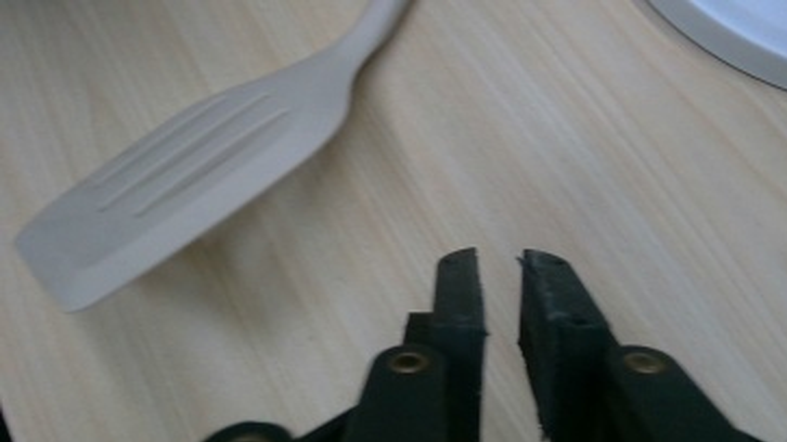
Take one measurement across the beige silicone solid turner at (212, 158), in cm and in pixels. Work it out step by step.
Real span ≈ 12.8 cm
Edges: (39, 278), (385, 39)
Apparent span = sqrt((385 - 39)^2 + (278 - 39)^2) = 421 px
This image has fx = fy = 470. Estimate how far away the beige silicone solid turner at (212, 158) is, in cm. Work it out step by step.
Distance from the camera = focal length * real span / apparent span = 470 * 12.8 / 421 = 14.3 cm
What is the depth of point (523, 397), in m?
0.14
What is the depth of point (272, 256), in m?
0.16
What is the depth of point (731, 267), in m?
0.15
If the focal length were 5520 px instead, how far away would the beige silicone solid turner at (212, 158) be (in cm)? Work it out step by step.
Distance from the camera = focal length * real span / apparent span = 5520 * 12.8 / 421 = 167.8 cm
